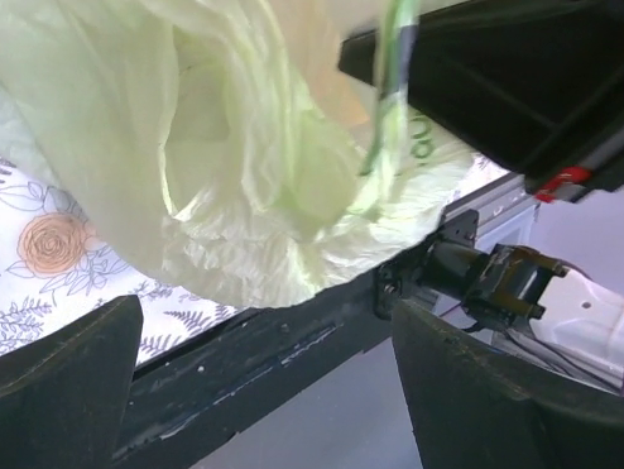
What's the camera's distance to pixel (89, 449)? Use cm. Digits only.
10.4
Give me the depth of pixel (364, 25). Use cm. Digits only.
18.6
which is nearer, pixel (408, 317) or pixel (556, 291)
pixel (408, 317)
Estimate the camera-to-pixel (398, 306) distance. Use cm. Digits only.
14.7
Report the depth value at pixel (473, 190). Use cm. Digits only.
63.8
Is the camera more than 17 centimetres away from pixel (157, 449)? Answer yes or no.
Yes.
